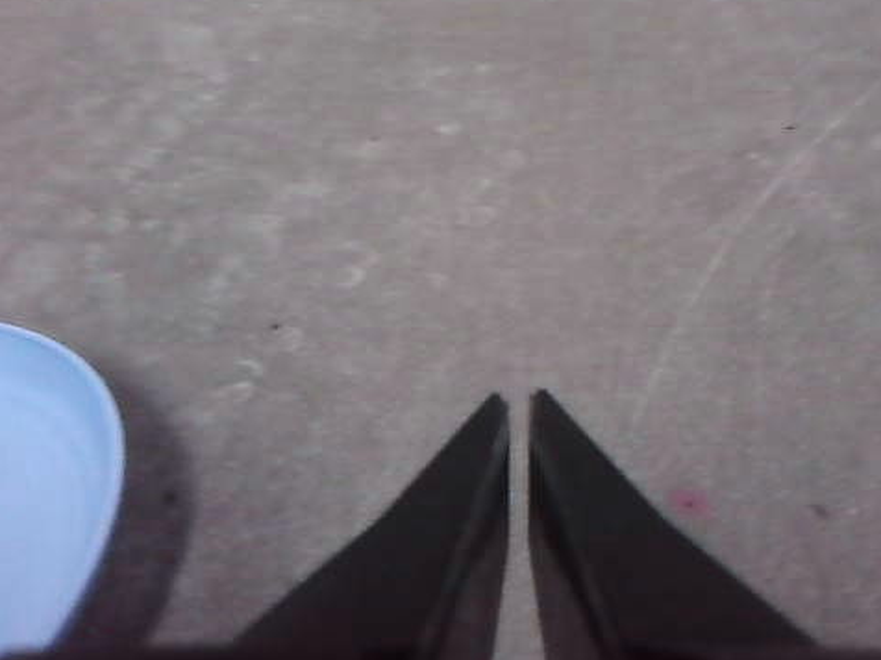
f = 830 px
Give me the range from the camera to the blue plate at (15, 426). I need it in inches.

10.7 inches

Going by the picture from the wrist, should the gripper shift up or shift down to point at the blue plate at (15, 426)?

Down

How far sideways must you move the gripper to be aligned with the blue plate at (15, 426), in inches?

Left 6.4 inches

